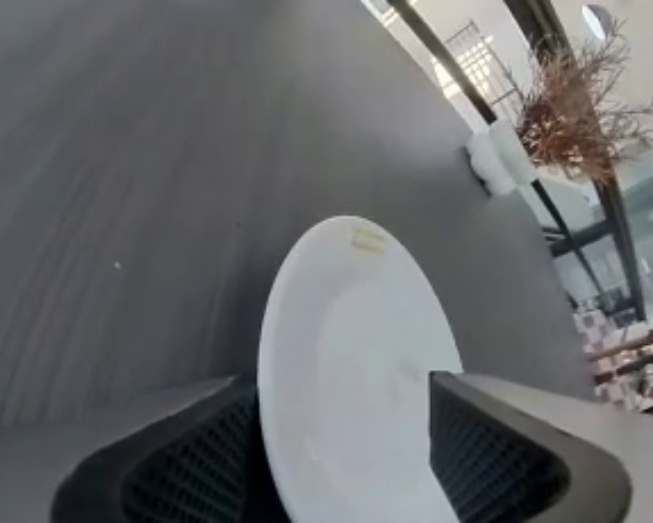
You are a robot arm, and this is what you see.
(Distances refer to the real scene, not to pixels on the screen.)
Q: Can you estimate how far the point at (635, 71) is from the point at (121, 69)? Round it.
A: 602 centimetres
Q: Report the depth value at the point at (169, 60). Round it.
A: 16 centimetres
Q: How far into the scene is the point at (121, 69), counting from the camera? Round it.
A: 14 centimetres
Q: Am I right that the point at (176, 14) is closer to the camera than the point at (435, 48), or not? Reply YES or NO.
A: YES
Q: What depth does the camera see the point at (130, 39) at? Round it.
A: 14 centimetres
